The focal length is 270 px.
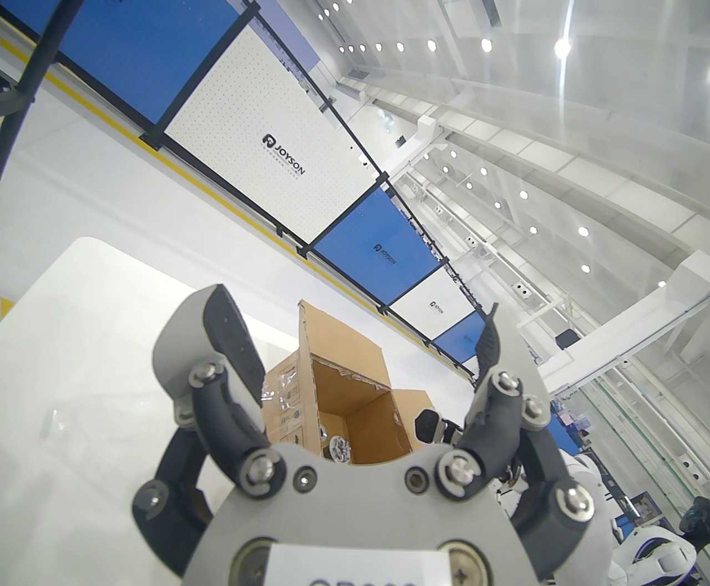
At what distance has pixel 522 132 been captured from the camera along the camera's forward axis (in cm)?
566.9

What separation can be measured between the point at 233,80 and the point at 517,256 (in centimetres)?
740.0

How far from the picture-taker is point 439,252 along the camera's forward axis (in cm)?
335.1

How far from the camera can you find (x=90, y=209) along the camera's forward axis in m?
1.18

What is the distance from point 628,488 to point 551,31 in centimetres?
853.5

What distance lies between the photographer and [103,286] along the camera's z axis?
42.4cm

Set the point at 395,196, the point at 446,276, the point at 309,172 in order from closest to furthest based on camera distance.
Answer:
the point at 309,172 < the point at 395,196 < the point at 446,276

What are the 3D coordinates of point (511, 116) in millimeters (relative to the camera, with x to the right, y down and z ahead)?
(3300, -3892, 5626)

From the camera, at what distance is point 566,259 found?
6.42m

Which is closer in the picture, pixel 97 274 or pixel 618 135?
pixel 97 274

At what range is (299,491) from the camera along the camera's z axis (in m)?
0.06

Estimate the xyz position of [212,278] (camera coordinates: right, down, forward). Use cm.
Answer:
(-89.9, -8.7, 157.8)

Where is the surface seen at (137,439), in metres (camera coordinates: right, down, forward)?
(-0.303, 0.198, 0.338)

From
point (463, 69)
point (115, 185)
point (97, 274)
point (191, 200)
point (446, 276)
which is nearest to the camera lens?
point (97, 274)

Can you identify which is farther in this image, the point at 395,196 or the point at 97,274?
the point at 395,196

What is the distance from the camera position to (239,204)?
94.68 inches

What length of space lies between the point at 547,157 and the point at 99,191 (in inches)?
276.34

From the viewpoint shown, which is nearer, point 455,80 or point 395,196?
point 395,196

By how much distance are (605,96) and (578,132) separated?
0.82m

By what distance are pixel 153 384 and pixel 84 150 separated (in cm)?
178.7

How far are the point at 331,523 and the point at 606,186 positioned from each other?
6.81 metres

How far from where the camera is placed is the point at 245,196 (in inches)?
90.71

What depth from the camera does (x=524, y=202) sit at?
21.294 ft
